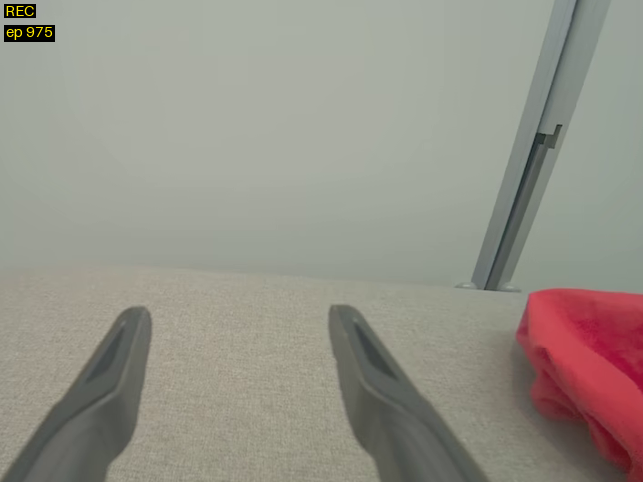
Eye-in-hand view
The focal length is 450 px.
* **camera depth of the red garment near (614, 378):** 260 millimetres
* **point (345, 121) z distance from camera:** 687 millimetres
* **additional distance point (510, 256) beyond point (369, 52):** 149 millimetres
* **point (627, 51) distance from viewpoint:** 690 millimetres
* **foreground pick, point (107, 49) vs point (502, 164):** point (107, 49)
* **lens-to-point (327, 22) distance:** 637 millimetres
